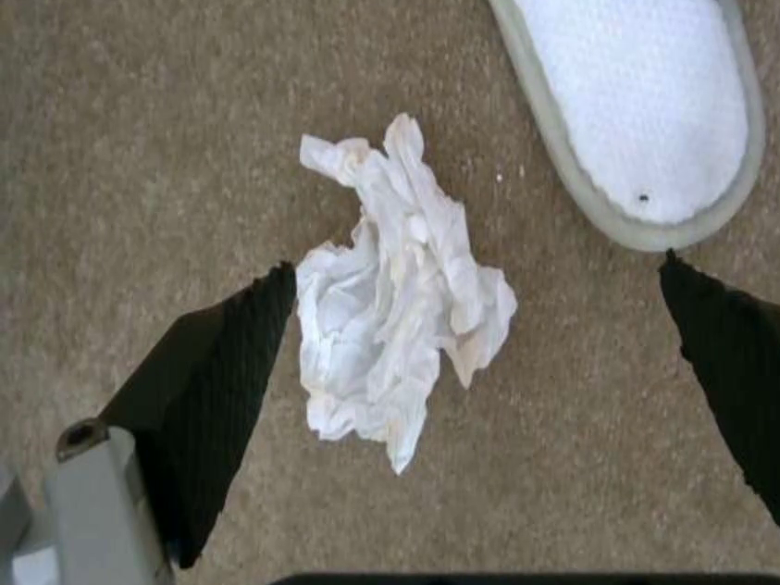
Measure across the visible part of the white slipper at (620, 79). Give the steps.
True span ≈ 9.1 cm
Edge pixels: (533, 114), (743, 31)
Apparent span = √((743 - 533)² + (114 - 31)²) = 226 px
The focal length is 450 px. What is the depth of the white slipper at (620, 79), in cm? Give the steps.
Distance = focal length × true span / apparent span = 450 × 9.1 / 226 = 18.1 cm
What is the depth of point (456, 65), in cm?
19.1
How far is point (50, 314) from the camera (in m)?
0.19
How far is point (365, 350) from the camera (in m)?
0.18
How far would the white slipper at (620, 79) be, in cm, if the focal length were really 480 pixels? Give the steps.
Distance = focal length × true span / apparent span = 480 × 9.1 / 226 = 19.3 cm
